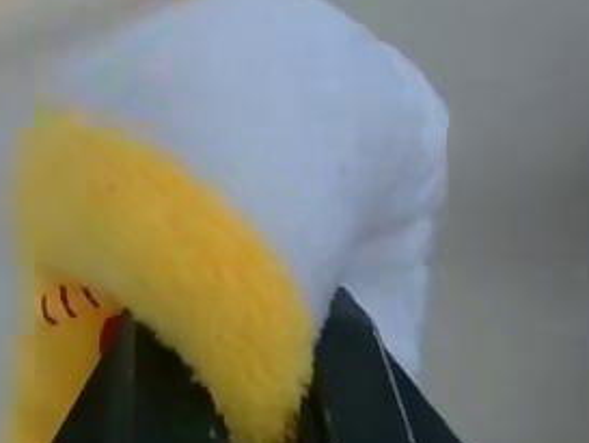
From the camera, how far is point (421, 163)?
0.356ft

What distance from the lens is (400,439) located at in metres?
0.06

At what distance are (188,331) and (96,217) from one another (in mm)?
14

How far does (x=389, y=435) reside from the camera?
64mm

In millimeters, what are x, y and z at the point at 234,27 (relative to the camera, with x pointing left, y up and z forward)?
(6, 20, 87)

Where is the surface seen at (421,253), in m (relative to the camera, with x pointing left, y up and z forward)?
(-0.018, -0.005, 0.125)

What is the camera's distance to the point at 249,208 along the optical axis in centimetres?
6.9

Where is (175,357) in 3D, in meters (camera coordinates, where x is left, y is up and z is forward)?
(0.009, -0.011, 0.066)

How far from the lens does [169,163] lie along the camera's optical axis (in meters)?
0.07

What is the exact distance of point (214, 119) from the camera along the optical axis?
0.07 meters

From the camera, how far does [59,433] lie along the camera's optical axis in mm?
63

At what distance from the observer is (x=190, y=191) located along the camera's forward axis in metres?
0.07

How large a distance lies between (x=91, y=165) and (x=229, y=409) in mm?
24

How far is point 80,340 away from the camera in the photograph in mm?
81
